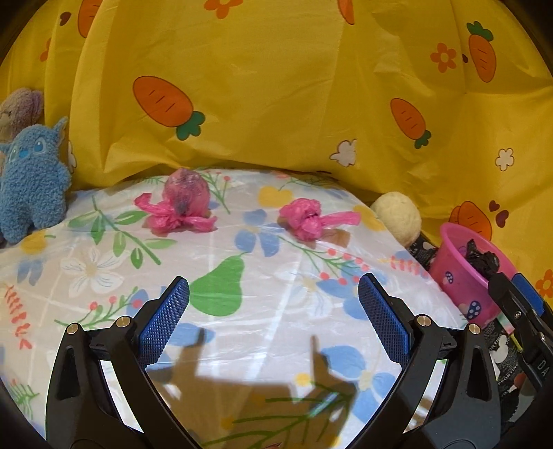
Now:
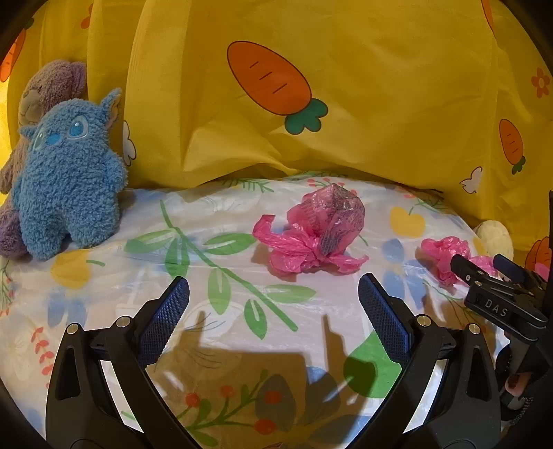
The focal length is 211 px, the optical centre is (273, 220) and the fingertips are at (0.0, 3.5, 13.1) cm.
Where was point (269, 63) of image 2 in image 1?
[162, 89]
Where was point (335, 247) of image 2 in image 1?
[186, 209]
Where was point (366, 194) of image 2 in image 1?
[238, 179]
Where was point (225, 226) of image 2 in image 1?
[129, 207]
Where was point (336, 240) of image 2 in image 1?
[185, 203]
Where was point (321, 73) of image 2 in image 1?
[198, 90]
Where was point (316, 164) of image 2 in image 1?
[205, 161]
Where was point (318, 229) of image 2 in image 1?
[171, 196]
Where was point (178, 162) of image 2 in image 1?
[100, 167]
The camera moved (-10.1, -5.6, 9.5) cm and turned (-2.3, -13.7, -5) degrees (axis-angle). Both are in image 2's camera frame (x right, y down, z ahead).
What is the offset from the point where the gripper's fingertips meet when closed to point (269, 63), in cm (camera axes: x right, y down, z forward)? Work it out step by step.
Match in image 1: (162, 89)
Lens distortion: too large to triangulate
Estimated depth ≈ 22.1 cm
Right of the camera ≈ -0.6 cm
Down from the camera ≈ -20.6 cm
Offset = (right, down, depth) - fingertips = (-0.6, -20.6, 22.1) - (0.0, 3.5, 13.1) = (-0.6, -24.1, 9.0) cm
Is that point where the fingertips would close? no
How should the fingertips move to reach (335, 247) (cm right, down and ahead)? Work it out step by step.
Match in image 1: (186, 209)
Lens distortion: too large to triangulate
Estimated depth ≈ 18.0 cm
Right of the camera ≈ 5.5 cm
Down from the camera ≈ 2.4 cm
Offset = (right, down, depth) - fingertips = (5.5, 2.4, 18.0) - (0.0, 3.5, 13.1) = (5.5, -1.1, 4.9) cm
Is that point where the fingertips would close? no
